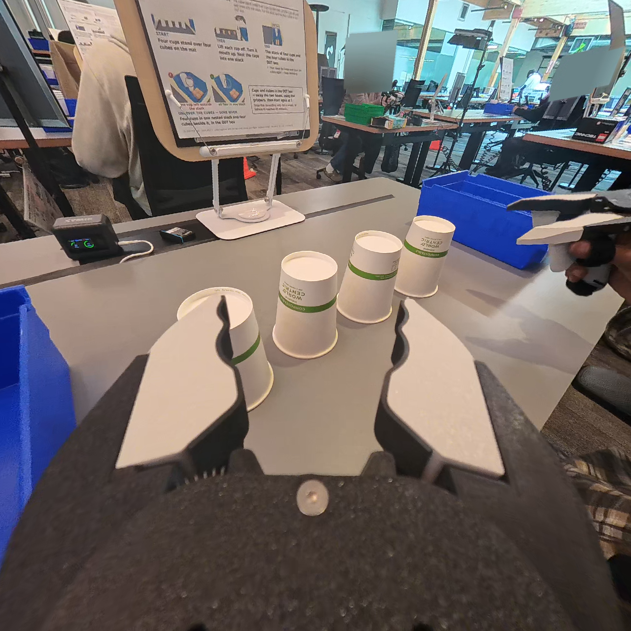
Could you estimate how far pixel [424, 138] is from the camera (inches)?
About 102.1 inches.
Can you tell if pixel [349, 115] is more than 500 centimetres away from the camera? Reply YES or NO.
NO.
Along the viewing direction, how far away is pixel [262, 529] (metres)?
About 0.045 metres.
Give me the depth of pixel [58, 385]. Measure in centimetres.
About 24.5 centimetres.
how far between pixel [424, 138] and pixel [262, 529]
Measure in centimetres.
About 328.2 centimetres.
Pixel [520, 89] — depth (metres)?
About 4.013 metres.
